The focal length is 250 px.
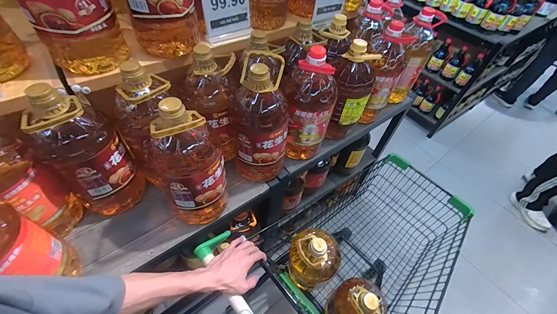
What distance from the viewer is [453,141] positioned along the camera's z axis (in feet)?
7.312

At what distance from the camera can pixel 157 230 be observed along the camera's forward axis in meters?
0.666

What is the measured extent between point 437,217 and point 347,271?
1.384ft

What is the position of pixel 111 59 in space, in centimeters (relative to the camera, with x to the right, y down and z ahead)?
(-38.8, -22.6, 58.7)

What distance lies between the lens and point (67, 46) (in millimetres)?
524

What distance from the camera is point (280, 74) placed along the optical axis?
0.588 metres

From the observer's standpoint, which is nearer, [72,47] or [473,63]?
[72,47]

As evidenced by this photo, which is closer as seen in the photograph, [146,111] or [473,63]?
[146,111]

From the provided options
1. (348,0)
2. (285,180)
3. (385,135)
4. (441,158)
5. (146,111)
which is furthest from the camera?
(441,158)

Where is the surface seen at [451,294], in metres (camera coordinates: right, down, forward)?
(0.928, 0.739, 1.356)

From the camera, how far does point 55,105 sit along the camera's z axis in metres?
0.469

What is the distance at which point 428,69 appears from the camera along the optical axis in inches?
81.95

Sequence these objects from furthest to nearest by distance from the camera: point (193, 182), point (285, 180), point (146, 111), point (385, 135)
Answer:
point (385, 135) > point (285, 180) > point (146, 111) > point (193, 182)

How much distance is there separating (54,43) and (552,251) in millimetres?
2523

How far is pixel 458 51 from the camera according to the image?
6.120 ft

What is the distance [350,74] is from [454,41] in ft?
5.496

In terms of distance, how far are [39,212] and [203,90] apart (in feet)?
1.471

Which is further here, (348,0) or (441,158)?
(441,158)

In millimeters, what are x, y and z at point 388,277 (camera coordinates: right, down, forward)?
(450, 491, 1032)

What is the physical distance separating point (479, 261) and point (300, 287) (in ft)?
3.786

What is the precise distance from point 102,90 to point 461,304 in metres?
1.827

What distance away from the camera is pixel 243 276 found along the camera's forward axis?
52.7 cm

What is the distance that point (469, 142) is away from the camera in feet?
7.305
